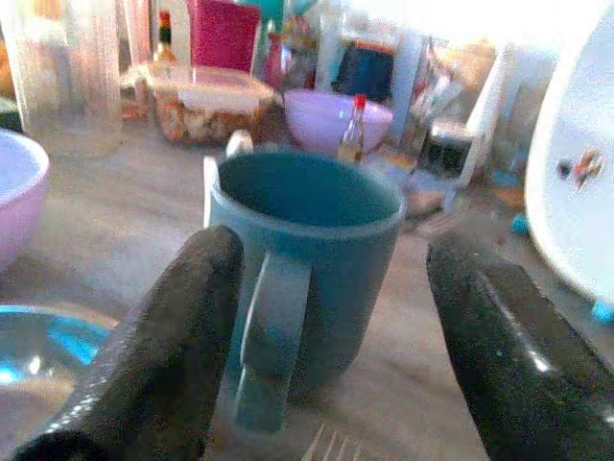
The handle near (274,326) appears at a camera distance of 4.1 in.
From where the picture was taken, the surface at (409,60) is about 20.7 in away.
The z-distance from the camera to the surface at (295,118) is 17.2 in.
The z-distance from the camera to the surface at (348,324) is 5.6 in.
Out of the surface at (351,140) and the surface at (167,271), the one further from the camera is the surface at (351,140).
